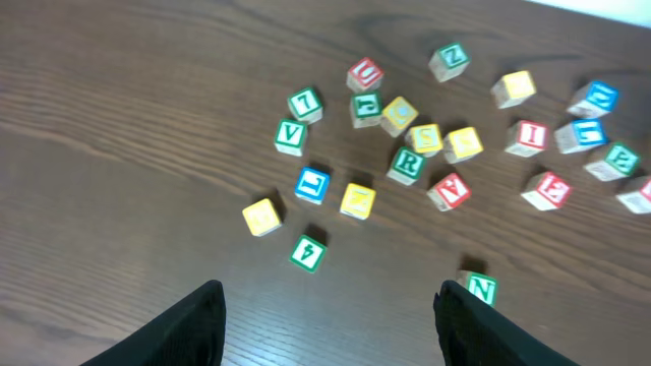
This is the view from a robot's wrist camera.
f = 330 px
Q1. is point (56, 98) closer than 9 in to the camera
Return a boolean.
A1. false

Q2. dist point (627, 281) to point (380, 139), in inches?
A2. Close to 12.4 in.

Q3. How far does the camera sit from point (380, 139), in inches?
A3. 15.6 in, roughly.

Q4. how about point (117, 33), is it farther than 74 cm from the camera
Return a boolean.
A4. false

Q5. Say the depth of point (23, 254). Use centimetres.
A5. It's 36.7 cm away.

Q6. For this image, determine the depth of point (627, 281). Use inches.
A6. Close to 14.3 in.

